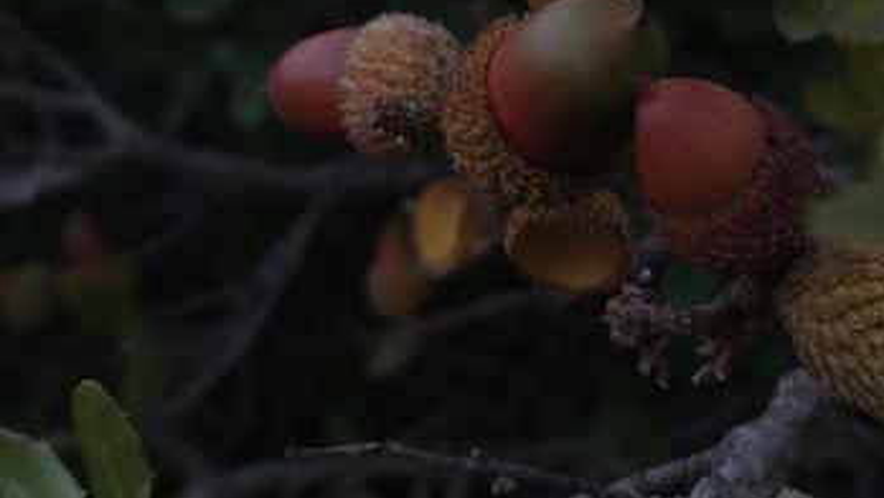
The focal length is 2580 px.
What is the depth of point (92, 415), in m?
0.356
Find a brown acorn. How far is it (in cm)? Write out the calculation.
Position in the image: (722, 176)
Edges: (654, 82), (786, 257)
Size in pixels = √((786 - 654)² + (257 - 82)²) = 219 px
Actual size ≈ 2.8 cm
Distance = focal length × actual size / size in pixels = 2580 × 2.8 / 219 = 33.0 cm
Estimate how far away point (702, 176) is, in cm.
32.0
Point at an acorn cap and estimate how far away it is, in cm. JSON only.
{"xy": [859, 323], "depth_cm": 32.0}
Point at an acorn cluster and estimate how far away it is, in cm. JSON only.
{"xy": [575, 153], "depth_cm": 33.3}
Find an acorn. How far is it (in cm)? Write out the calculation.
Position in the image: (549, 95)
Edges: (466, 179), (641, 3)
Size in pixels = √((641 - 466)² + (179 - 3)²) = 248 px
Actual size ≈ 3.2 cm
Distance = focal length × actual size / size in pixels = 2580 × 3.2 / 248 = 33.3 cm
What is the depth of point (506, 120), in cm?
33.1
